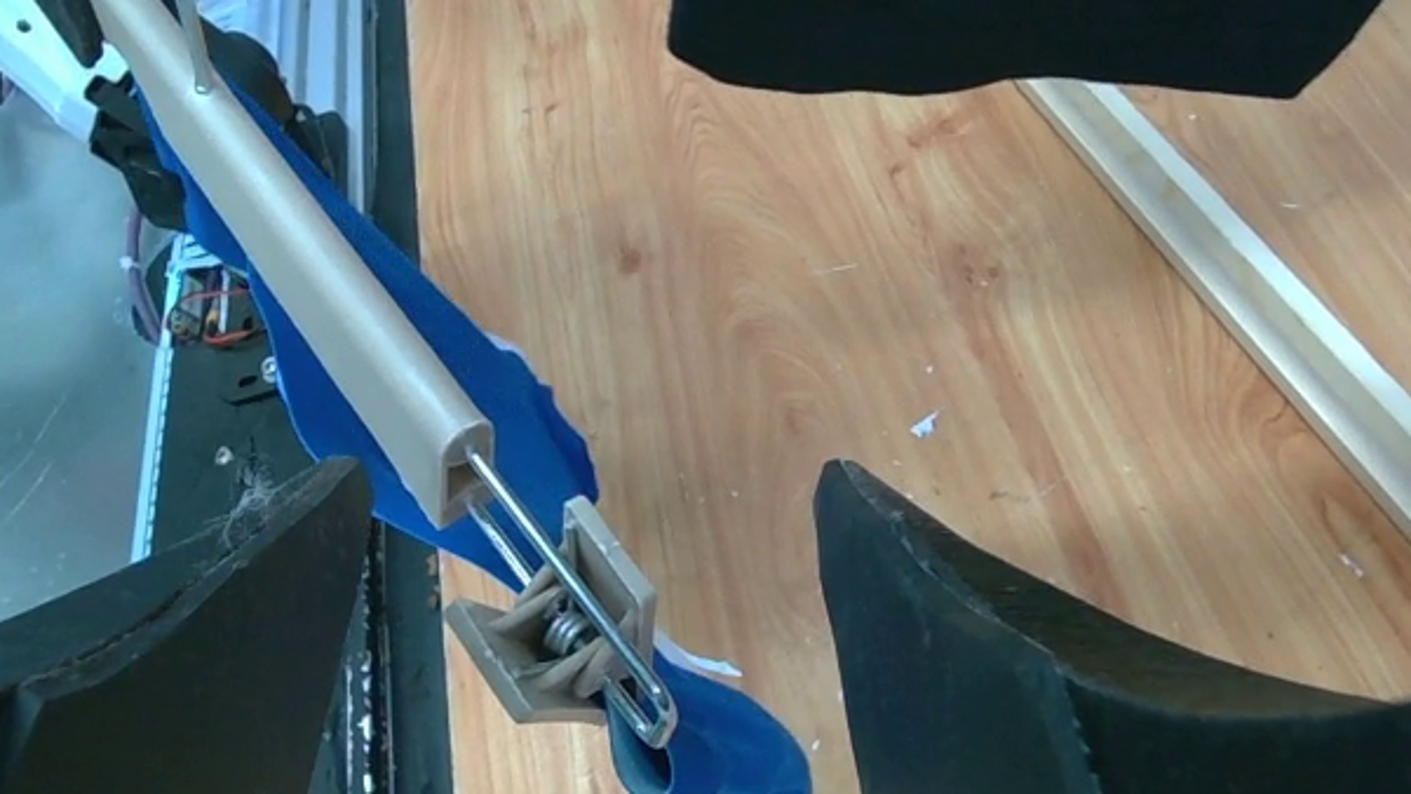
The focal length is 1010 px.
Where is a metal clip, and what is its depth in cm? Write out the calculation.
Pixel: (562, 651)
Edge pixels: (551, 719), (587, 501)
Size in pixels = sqrt((587 - 551)^2 + (719 - 501)^2) = 221 px
Physical size ≈ 3.2 cm
Depth = focal length * physical size / size in pixels = 1010 * 3.2 / 221 = 14.6 cm
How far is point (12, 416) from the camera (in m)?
0.58
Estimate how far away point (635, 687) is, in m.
0.16
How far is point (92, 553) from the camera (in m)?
0.51
